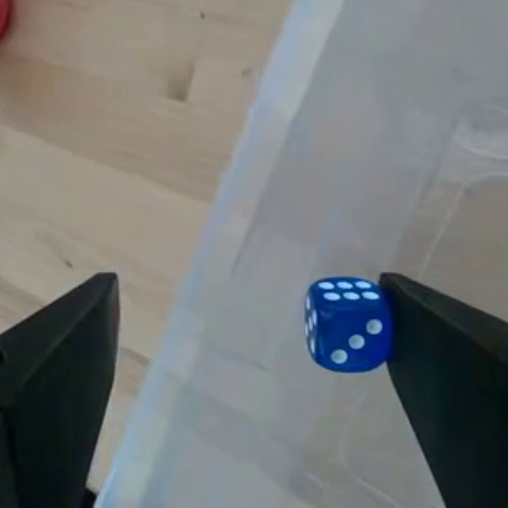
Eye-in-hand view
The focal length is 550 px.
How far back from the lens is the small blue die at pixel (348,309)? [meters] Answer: 0.099 meters
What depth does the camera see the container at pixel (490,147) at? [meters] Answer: 0.224 meters
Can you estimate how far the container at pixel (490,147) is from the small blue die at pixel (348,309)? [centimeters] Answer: 16.0 centimeters
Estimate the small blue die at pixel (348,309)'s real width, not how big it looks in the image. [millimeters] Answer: 16 millimeters
